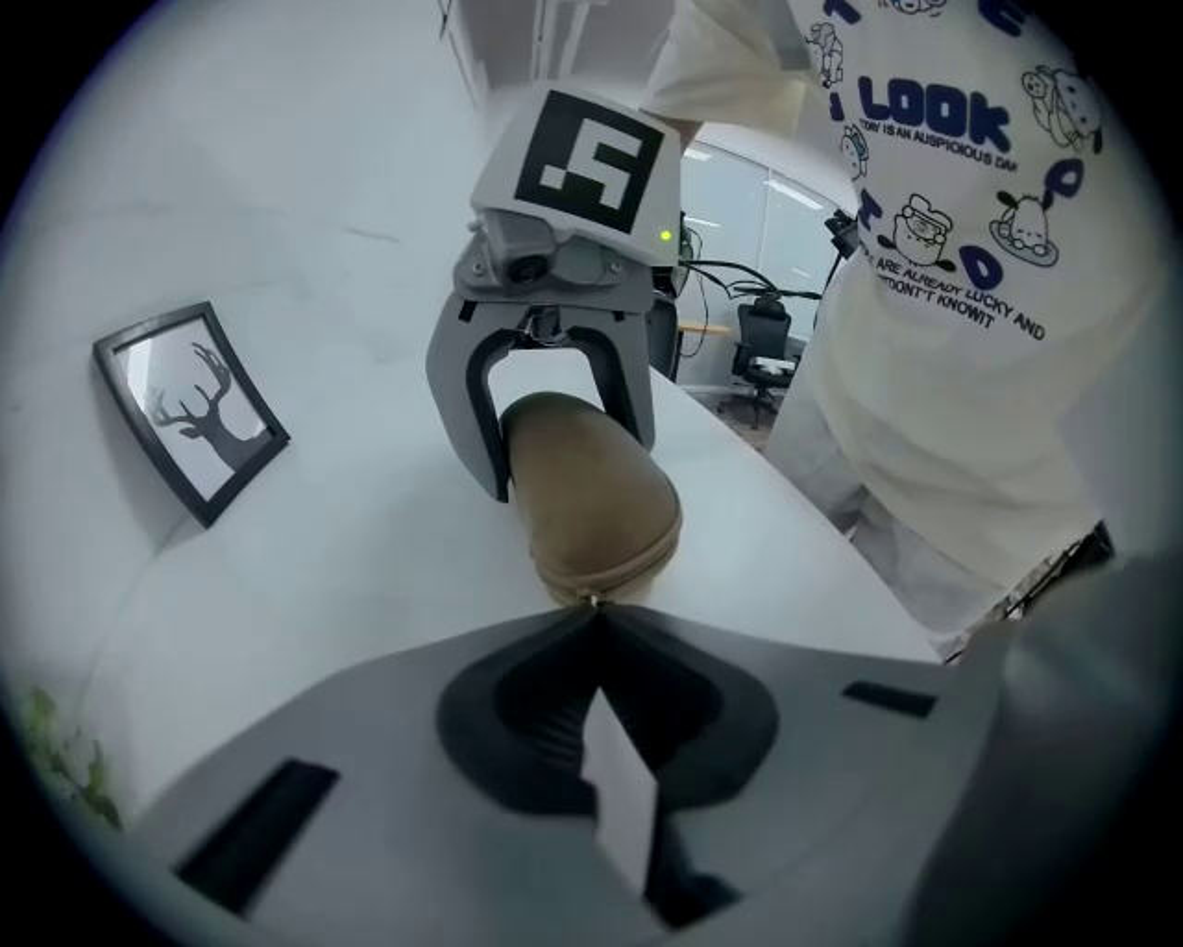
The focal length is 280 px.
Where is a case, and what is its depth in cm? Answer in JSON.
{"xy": [588, 496], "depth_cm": 10.9}
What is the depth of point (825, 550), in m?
0.15
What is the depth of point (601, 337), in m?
0.14
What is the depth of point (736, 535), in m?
0.17
